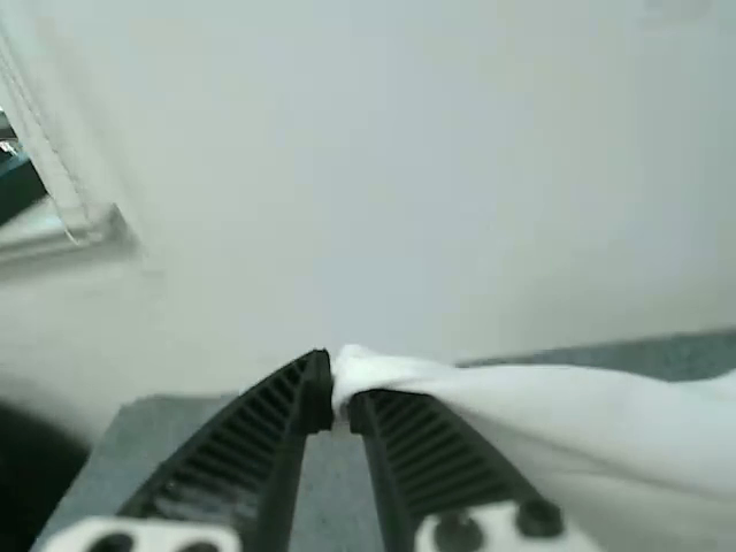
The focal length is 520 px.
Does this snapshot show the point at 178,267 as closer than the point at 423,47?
No

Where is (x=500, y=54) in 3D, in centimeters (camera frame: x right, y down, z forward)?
(11.7, -19.4, 45.2)

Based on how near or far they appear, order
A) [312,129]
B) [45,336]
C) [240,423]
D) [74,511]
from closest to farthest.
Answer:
1. [240,423]
2. [312,129]
3. [74,511]
4. [45,336]

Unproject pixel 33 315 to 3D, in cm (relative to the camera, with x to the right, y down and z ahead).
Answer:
(-41.4, 4.7, 64.8)

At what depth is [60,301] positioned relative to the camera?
63.4 cm

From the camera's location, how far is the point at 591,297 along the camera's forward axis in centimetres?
56.5

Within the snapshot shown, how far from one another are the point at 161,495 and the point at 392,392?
5.3 centimetres

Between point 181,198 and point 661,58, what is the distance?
47.1 cm

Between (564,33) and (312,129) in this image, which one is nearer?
(564,33)

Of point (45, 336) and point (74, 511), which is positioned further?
point (45, 336)

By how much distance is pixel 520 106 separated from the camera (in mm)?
473

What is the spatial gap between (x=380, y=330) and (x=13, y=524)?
622 millimetres

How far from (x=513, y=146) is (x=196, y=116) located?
305 millimetres

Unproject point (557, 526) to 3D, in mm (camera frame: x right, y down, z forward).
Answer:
(27, 35, 74)

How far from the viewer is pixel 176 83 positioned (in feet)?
1.596

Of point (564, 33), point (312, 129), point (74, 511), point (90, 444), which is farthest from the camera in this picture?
point (90, 444)

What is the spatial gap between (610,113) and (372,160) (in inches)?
8.67

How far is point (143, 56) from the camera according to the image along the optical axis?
47.6 centimetres

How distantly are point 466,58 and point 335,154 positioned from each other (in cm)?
14.8

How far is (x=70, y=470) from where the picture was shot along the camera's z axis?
795mm

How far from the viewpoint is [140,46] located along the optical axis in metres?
0.471

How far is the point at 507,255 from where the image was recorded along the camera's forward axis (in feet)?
1.800

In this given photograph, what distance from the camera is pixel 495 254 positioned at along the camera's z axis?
0.549 m
